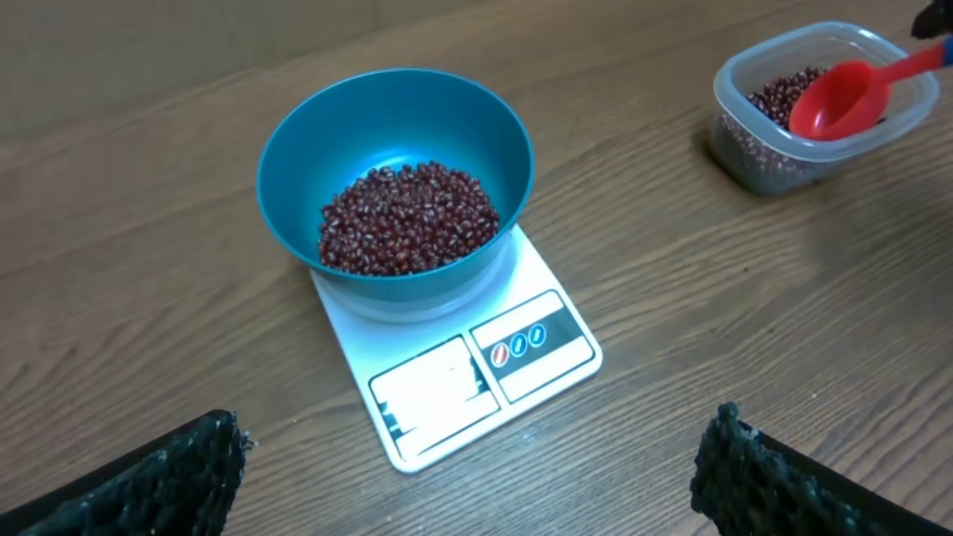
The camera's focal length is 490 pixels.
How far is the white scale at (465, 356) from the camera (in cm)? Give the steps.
Physical size: about 15.0 cm
Opposite edges: (354, 376), (557, 282)
Size in pixels = sqrt((557 - 354)^2 + (376 - 282)^2) = 224 px
Distance from the camera = focal length * physical size / size in pixels = 490 * 15.0 / 224 = 32.8 cm
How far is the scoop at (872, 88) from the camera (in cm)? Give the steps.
Physical size: about 4.0 cm
Opposite edges: (864, 62), (881, 114)
Size in pixels = sqrt((881 - 864)^2 + (114 - 62)^2) = 55 px
Distance from the camera = focal length * physical size / size in pixels = 490 * 4.0 / 55 = 35.6 cm
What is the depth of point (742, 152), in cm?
38.4
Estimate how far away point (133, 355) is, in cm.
34.0
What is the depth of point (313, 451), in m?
0.306
